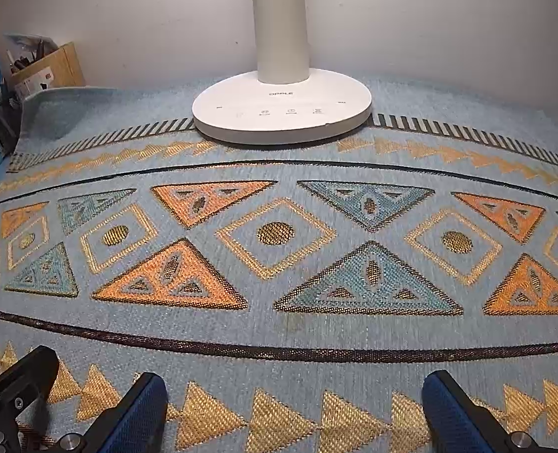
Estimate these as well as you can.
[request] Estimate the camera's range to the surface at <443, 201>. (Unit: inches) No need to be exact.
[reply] 7 in.
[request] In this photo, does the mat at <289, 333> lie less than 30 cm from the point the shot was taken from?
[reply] Yes.
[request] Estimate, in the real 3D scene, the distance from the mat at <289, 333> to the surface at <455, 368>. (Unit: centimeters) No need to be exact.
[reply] 7 cm.
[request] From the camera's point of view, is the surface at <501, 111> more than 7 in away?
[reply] Yes.
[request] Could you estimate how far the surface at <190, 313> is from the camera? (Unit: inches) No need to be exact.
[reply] 5 in.
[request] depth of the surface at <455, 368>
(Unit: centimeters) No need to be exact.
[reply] 10 cm.
